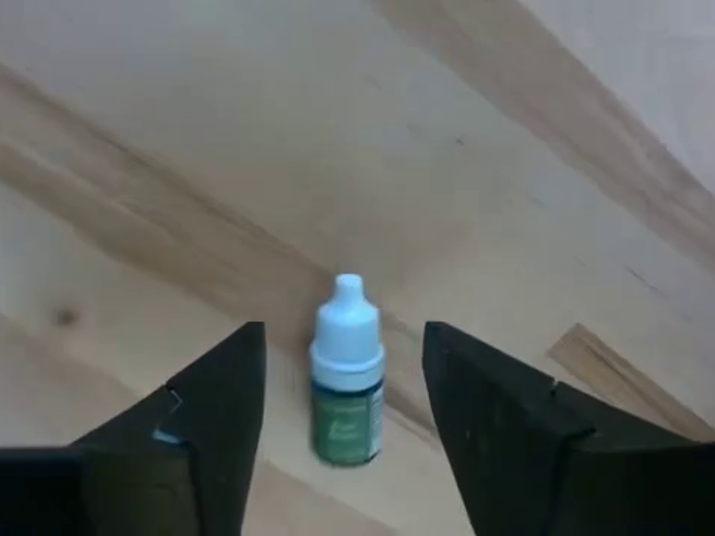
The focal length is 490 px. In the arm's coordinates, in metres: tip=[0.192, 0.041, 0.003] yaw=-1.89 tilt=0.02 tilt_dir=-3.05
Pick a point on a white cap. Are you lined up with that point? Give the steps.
White cap: pixel (346, 378)
Spot straight below the gripper: (351, 325)
Error right in the image ≈ -0.001 m
Error up in the image ≈ -0.014 m
Image right, in the arm's axes = (cos(yaw), sin(yaw)) = (cos(-1.89), sin(-1.89)) = (-0.314, -0.949)
Image up, in the arm's axes = (-sin(yaw), cos(yaw)) = (0.949, -0.314)
Move = error right × image right + error up × image up = -0.001 × (-0.314, -0.949) + (-0.014) × (0.949, -0.314) = (-0.013, 0.005) m
Goal = tip + move = (0.192, 0.041) + (-0.013, 0.005) = (0.179, 0.046) m
Length of the move = √((-0.013)² + 0.005²) = 0.014 m
Lined up (within 0.02 m)? 0.014 < 0.02, so yes
